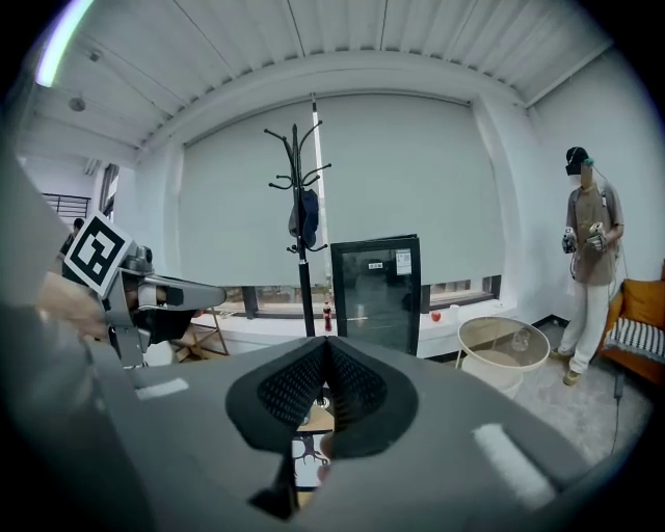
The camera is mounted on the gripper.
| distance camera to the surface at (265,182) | 47.5 in |
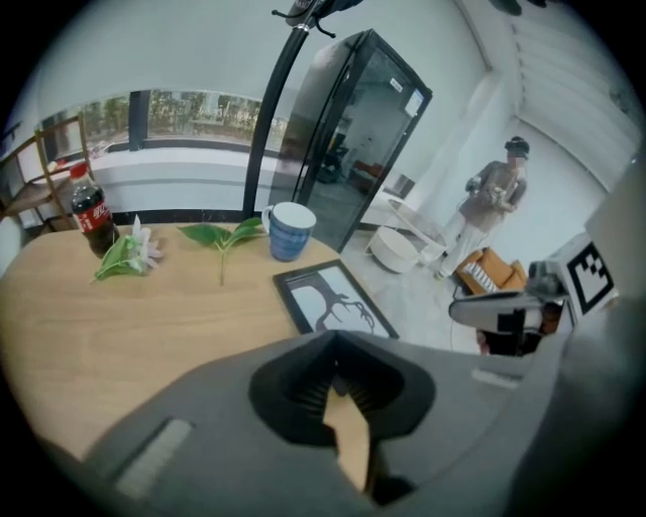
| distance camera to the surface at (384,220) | 61.0 in |
